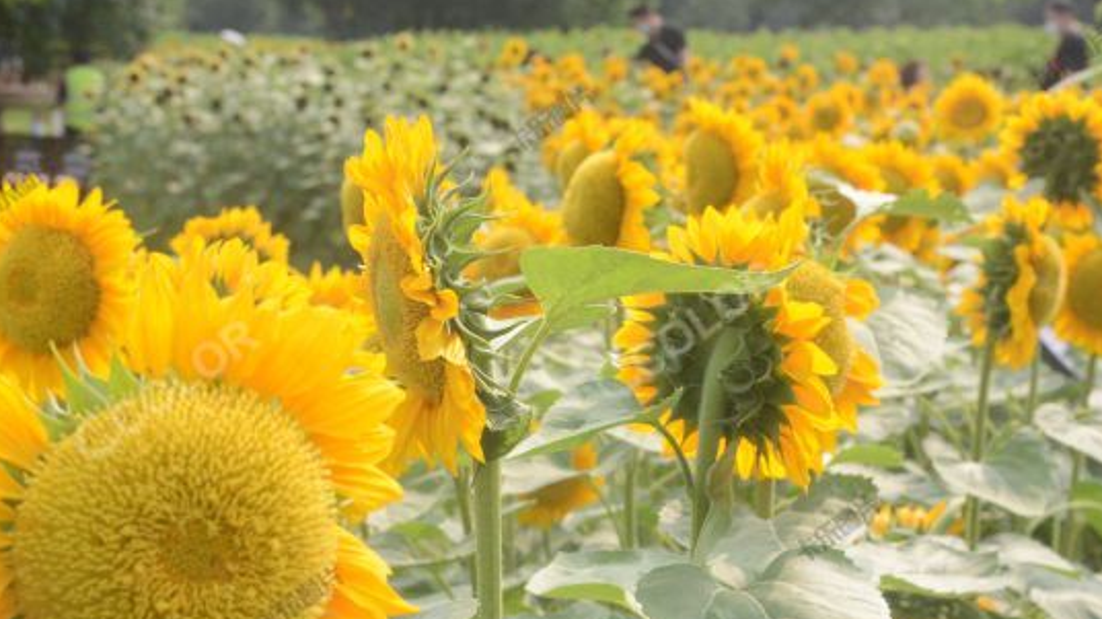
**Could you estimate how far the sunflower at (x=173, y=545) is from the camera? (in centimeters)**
109.9 centimeters.

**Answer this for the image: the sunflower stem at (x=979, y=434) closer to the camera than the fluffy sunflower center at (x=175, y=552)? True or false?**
False.

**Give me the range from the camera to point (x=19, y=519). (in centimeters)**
111.0 centimeters.

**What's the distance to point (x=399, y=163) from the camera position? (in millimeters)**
1317 millimeters.

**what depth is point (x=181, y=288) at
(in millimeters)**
1164 millimeters.

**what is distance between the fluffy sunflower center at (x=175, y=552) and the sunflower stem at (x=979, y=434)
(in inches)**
45.7 inches.

